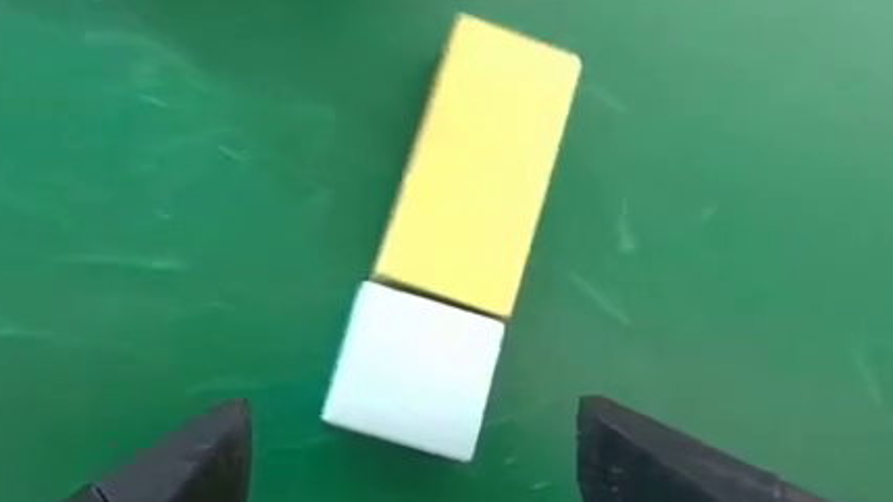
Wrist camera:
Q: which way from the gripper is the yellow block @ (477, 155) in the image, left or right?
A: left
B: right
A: B: right
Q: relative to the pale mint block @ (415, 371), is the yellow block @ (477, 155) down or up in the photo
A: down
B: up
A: B: up
